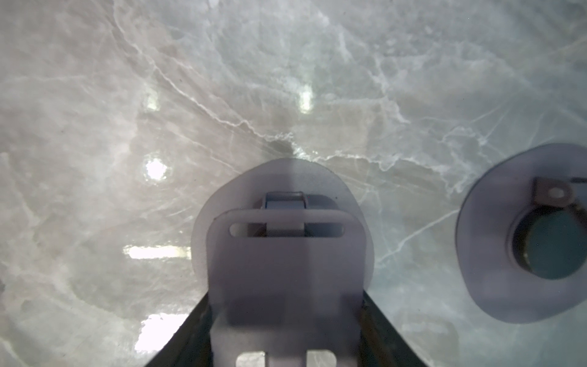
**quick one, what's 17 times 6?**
17 times 6 is 102.

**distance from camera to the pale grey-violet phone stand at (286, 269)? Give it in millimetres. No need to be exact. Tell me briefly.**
It's about 78 millimeters away.

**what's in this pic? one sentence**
Two grey-violet objects with rounded bases on a glossy marbled surface, with dark gripper fingers at the bottom edge.

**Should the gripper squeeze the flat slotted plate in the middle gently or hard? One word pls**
Gently

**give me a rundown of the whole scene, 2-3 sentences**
A grey-violet stand-like object with a rounded base and a slotted plate sits near the middle of a shiny, marble-patterned surface, with dark gripper fingers at its lower sides. Another rounded grey-violet base with a dark round part on it is at the right, cut off by the edge of the photo. Bright light reflections show on the surface, mostly on the left.

